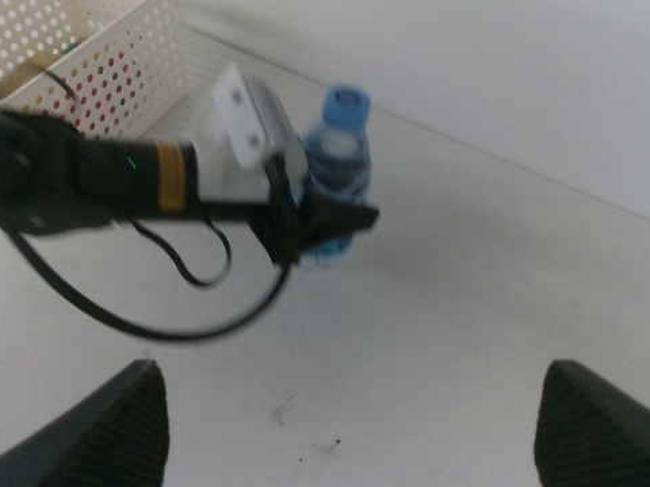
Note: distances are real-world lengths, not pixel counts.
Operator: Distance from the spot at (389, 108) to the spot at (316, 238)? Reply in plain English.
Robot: Roughly 340 millimeters in a straight line.
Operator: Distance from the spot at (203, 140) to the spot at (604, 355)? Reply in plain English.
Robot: Roughly 377 millimeters in a straight line.
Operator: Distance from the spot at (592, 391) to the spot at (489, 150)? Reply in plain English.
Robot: Roughly 606 millimeters in a straight line.
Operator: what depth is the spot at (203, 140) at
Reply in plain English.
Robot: 399 millimeters, roughly.
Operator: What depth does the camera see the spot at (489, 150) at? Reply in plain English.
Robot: Around 678 millimeters.
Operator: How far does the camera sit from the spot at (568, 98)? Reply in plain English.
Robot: 576 millimeters, roughly.
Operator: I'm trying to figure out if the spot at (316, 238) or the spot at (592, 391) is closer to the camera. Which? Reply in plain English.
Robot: The spot at (592, 391) is closest.
